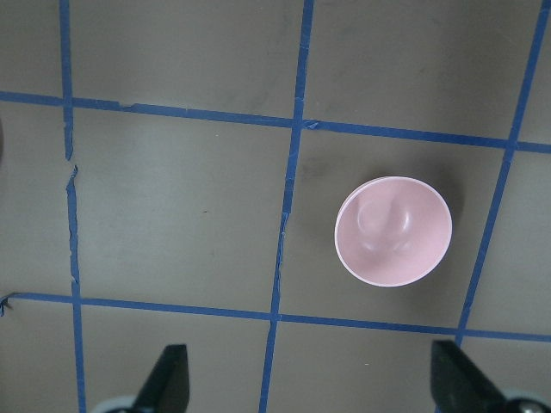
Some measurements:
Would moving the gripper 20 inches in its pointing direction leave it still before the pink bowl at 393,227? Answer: nope
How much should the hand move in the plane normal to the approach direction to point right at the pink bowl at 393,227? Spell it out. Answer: five inches to the right, zero inches up
